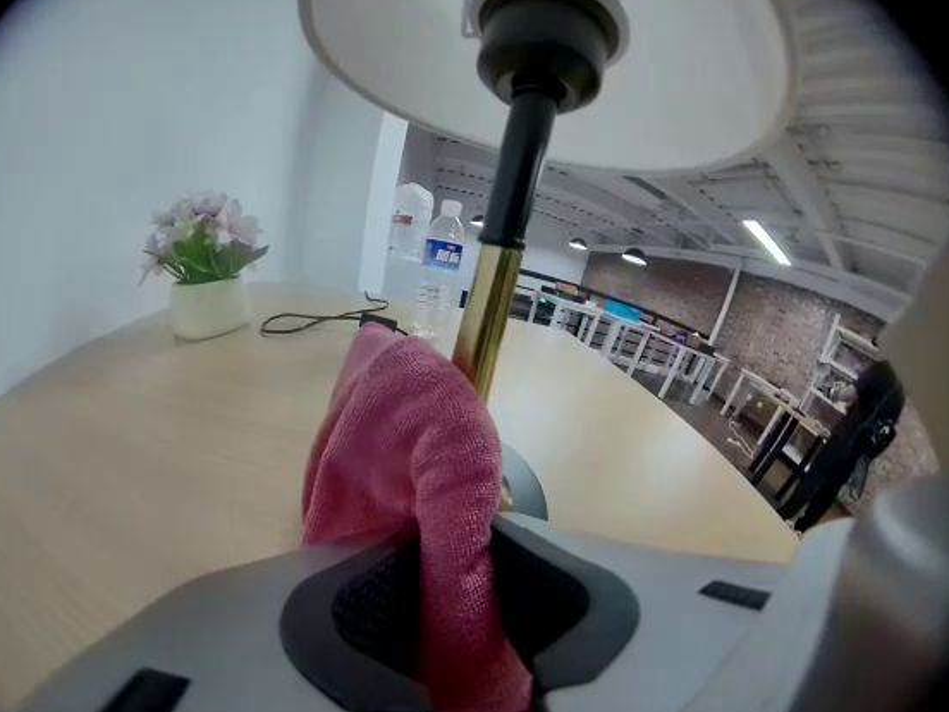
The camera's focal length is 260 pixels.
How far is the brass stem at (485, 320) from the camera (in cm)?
10.5
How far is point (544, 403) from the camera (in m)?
0.318
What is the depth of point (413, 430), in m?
0.101
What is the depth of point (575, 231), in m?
4.811
